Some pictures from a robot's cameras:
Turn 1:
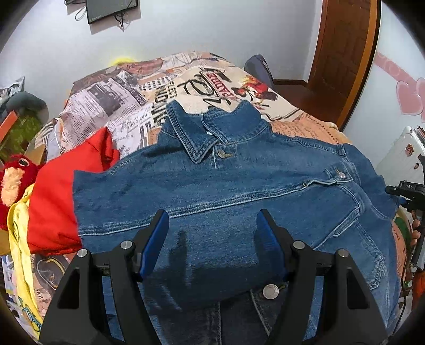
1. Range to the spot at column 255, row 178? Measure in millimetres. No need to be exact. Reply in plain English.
223 millimetres.
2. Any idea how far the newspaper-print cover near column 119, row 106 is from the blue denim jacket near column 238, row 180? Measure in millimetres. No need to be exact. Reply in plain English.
Estimated: 452 millimetres.
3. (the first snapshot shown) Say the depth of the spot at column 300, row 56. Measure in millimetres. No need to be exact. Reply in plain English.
1398 millimetres, roughly.
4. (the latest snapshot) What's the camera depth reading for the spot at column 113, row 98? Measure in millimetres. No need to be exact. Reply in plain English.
The depth is 421 millimetres.
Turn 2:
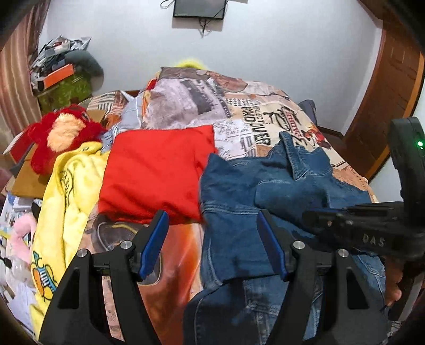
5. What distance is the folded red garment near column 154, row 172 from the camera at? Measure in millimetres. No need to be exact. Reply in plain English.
The folded red garment near column 154, row 172 sits about 288 millimetres away.
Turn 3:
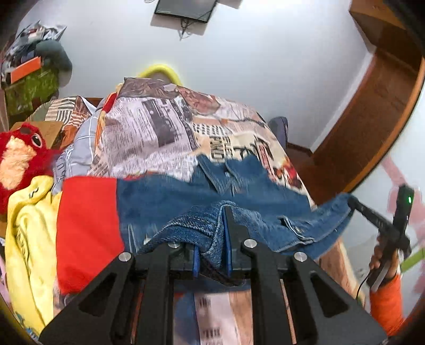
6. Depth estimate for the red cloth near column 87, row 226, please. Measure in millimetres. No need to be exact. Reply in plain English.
I'd say 206 millimetres.
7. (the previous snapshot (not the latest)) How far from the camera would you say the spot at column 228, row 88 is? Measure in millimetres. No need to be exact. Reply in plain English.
Somewhere near 661 millimetres.
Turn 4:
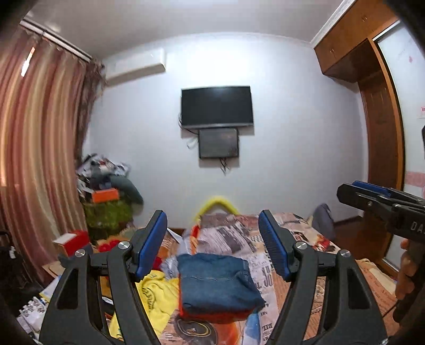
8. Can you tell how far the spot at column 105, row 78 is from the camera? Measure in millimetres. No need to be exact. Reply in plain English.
1507 millimetres, roughly.
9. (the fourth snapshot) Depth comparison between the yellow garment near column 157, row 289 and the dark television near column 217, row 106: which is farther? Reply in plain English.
The more distant is the dark television.
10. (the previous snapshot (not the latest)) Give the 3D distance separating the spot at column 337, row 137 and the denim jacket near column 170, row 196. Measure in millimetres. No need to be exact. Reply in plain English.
That's roughly 2178 millimetres.
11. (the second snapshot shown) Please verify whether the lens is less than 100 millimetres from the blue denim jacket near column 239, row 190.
No.
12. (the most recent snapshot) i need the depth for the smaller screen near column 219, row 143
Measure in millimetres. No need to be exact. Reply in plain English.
I'd say 1572 millimetres.
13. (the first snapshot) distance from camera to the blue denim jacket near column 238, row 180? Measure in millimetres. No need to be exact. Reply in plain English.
The blue denim jacket near column 238, row 180 sits about 218 millimetres away.
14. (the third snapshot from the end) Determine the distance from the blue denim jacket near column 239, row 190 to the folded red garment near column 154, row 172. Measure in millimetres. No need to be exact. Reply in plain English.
Roughly 156 millimetres in a straight line.
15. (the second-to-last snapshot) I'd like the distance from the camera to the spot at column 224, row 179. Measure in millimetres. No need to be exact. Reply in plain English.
Roughly 363 millimetres.
